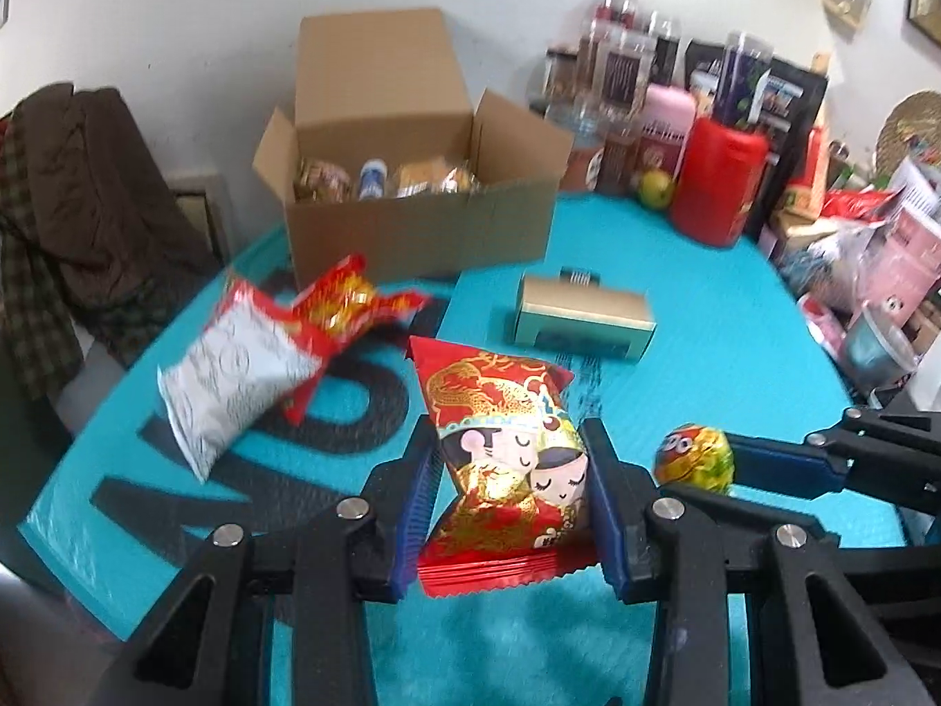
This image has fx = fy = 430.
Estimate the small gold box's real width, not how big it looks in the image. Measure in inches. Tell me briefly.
2.1 inches or so.
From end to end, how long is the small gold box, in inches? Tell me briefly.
I make the small gold box about 4.0 inches.
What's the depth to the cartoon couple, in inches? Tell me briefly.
The depth is 3.7 inches.
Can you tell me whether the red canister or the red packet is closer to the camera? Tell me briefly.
The red packet sits closer.
